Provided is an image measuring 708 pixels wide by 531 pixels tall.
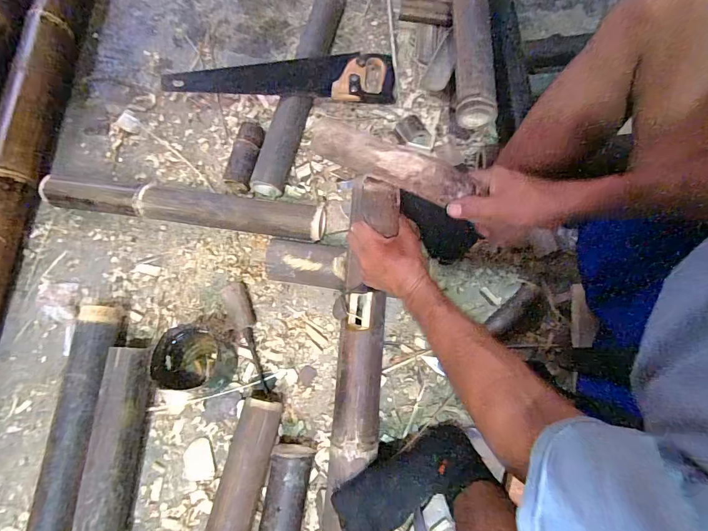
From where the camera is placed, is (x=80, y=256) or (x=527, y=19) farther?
(x=527, y=19)

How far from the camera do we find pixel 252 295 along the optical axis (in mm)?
697

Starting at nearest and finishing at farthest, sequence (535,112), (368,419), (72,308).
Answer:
(535,112) < (368,419) < (72,308)

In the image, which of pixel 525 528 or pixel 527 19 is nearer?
pixel 525 528

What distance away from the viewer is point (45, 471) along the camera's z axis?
0.54 m

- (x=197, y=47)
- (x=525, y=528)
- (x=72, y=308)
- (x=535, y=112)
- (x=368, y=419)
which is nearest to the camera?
(x=525, y=528)

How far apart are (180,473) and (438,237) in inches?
23.85

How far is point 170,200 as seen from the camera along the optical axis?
2.227ft

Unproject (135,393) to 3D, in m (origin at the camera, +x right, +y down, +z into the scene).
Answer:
(-0.336, 0.198, 0.572)

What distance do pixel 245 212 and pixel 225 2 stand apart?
58.3cm

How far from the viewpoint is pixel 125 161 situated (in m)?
0.78

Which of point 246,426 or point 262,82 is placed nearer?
point 246,426

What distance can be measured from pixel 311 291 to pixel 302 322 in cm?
6.1

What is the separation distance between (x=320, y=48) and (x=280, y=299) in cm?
58.7

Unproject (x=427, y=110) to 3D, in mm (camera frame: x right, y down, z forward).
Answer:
(158, -333, 797)

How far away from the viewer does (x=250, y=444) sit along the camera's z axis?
1.814 ft

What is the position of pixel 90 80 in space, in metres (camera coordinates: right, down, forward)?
(-0.587, -0.412, 0.830)

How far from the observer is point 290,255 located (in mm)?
651

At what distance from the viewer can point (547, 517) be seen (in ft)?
0.83

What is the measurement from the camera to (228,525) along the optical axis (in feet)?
1.68

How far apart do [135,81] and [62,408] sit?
683 millimetres

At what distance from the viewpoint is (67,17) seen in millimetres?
802

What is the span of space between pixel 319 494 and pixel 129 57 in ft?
3.23
